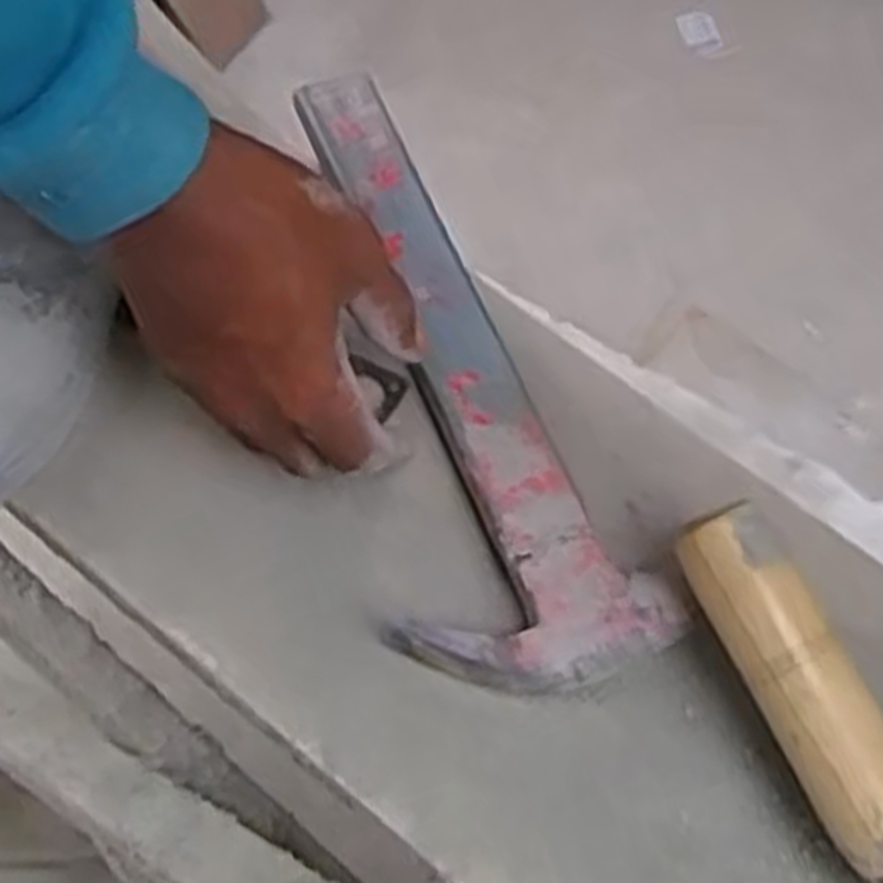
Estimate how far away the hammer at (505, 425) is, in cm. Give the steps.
Opposite edges: (293, 92), (634, 662)
Physical span across the view ≈ 25.6 cm
Apparent span = sqrt((634 - 293)^2 + (662 - 92)^2) = 664 px
Focal length ≈ 1280 px
Depth = focal length * physical span / apparent span = 1280 * 25.6 / 664 = 49.3 cm
